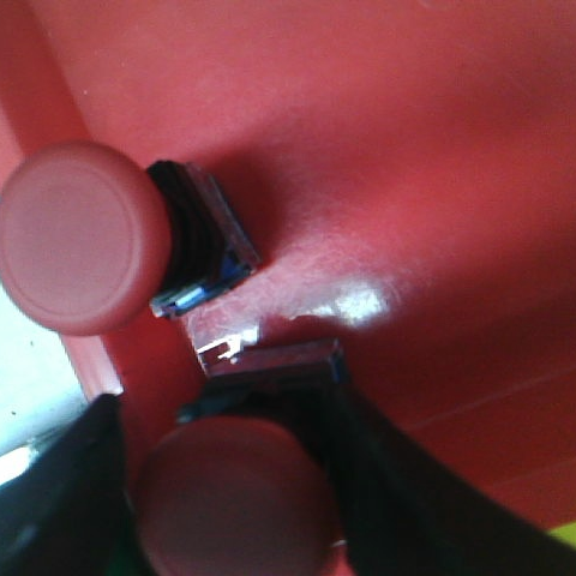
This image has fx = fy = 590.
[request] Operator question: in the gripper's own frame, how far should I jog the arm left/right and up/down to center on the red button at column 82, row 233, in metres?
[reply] It's 0.030 m to the left and 0.038 m up.
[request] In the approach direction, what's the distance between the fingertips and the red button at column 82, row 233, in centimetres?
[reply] Roughly 1.2 cm.
